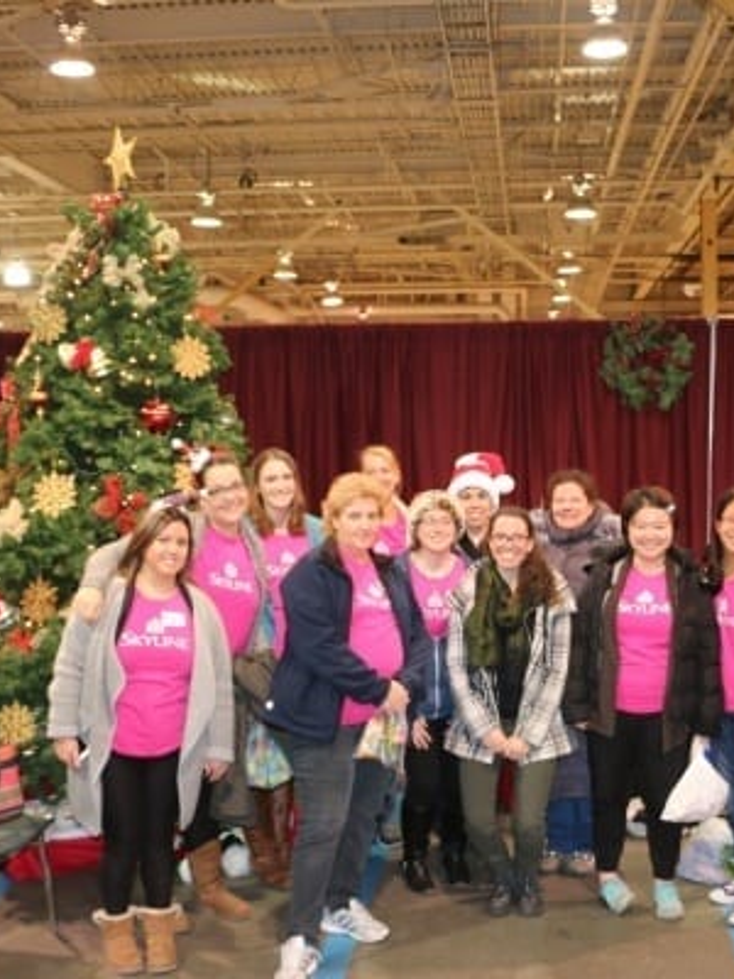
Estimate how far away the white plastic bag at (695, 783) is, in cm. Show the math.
Edges: (706, 739), (668, 822)
Physical span ≈ 30.6 cm
Apparent span = √((706 - 668)² + (822 - 739)²) = 91 px
Focal length ≈ 1200 px
Distance = focal length · physical span / apparent span = 1200 · 30.6 / 91 = 403.5 cm
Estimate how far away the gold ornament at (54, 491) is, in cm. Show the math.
Edges: (53, 470), (53, 518)
Physical span ≈ 18.1 cm
Apparent span = 518 - 470 = 48 px
Distance = focal length · physical span / apparent span = 1200 · 18.1 / 48 = 452.5 cm
